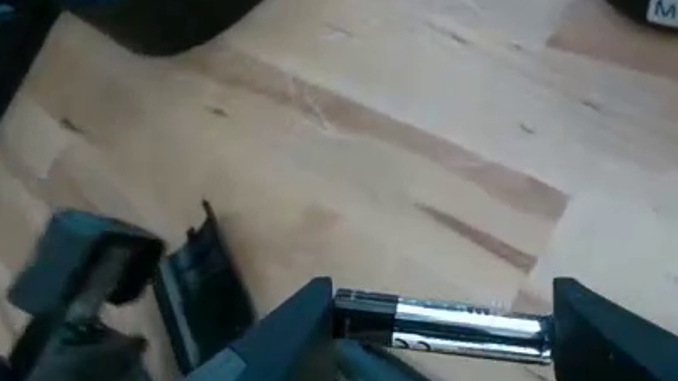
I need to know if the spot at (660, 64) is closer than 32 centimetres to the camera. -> Yes
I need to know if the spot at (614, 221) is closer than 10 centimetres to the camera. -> No
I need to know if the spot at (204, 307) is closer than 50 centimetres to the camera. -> Yes
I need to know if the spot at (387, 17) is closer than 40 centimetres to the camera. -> Yes
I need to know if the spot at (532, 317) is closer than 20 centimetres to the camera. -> Yes
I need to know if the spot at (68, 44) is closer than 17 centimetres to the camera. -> No
